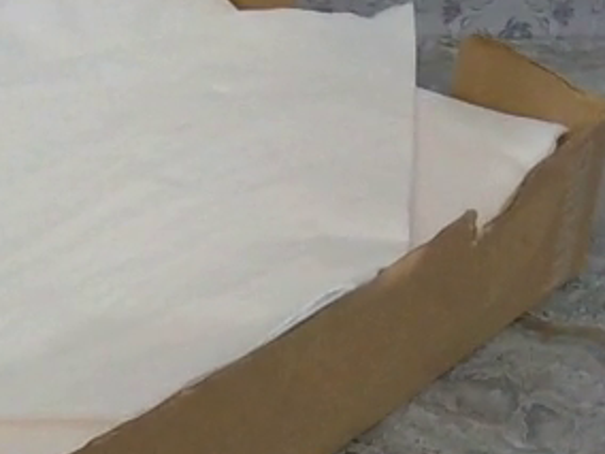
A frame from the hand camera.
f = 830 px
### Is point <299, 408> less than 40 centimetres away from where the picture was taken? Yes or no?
Yes.

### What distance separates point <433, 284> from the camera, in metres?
0.197 metres.

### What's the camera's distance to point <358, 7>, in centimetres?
42.7 centimetres.

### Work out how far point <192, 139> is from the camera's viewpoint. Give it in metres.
0.249 metres.

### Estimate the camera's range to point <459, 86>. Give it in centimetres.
27.8 centimetres.

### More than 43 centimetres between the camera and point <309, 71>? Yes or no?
No.

